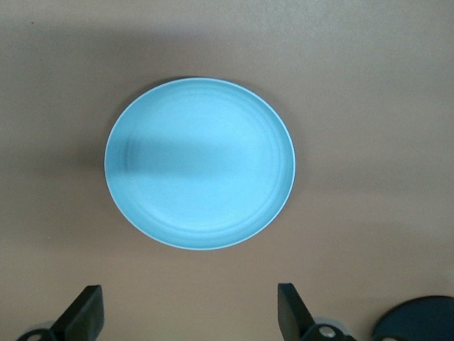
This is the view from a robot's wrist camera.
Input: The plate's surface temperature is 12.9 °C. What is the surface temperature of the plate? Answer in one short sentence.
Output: The plate's surface temperature is 12.9 °C.
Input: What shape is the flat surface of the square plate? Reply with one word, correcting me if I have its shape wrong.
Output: Round
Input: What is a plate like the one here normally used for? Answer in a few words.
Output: Serving or holding food
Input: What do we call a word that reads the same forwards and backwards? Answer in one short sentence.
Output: It is called a palindrome.
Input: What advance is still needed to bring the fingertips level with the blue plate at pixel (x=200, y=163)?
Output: Approx. 17.0 cm
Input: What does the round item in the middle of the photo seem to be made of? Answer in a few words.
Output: Probably plastic
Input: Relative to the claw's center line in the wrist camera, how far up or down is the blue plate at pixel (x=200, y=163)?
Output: 5.8 cm up
